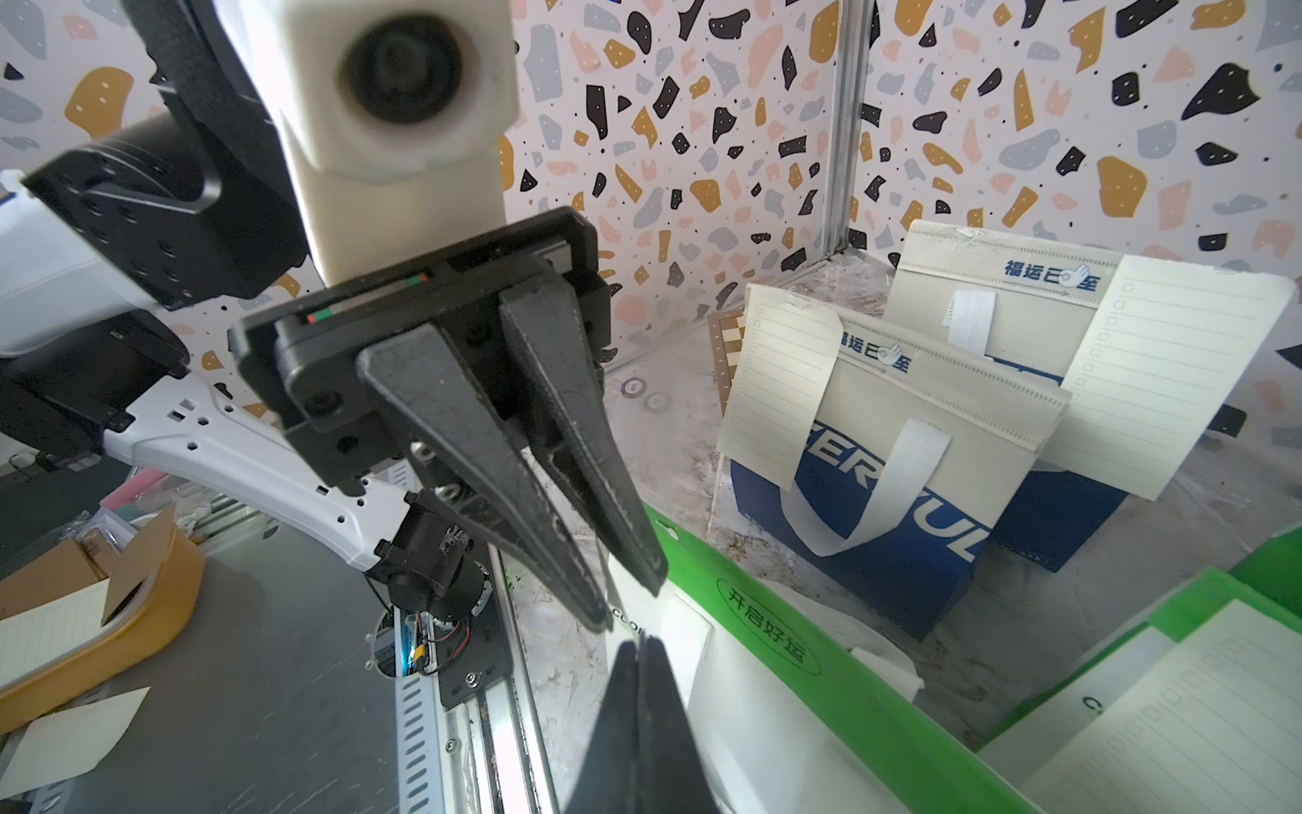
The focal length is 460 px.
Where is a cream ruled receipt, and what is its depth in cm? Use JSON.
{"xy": [793, 326], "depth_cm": 32.4}
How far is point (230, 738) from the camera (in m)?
0.462
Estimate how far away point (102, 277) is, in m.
0.187
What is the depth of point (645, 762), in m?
0.064
